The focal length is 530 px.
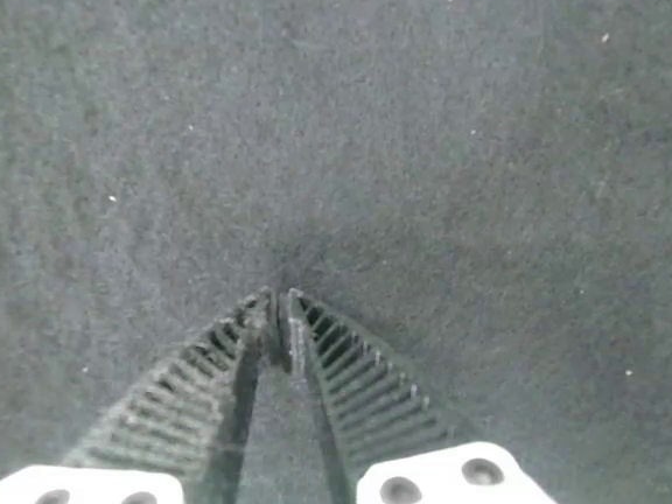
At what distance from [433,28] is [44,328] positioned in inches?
4.66

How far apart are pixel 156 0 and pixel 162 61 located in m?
0.013

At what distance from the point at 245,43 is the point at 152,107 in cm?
2.6

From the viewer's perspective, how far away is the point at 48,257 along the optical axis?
0.128 m

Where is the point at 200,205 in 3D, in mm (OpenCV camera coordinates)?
(-33, -11, 127)

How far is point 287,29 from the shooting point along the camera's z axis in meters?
0.119

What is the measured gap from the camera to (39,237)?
0.416 ft

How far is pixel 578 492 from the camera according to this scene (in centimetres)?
14.7

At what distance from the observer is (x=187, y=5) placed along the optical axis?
11.7cm

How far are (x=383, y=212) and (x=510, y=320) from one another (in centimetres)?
4.2

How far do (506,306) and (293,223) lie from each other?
0.188ft

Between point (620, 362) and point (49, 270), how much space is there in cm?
14.5

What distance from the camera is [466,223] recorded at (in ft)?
0.429

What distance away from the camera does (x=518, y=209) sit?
13.0 centimetres

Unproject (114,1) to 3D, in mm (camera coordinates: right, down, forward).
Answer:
(-50, -56, 116)

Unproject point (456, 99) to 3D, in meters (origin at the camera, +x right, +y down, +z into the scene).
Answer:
(0.028, -0.036, 0.124)

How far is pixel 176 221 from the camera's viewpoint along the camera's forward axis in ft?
0.418

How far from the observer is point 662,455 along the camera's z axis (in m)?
0.146
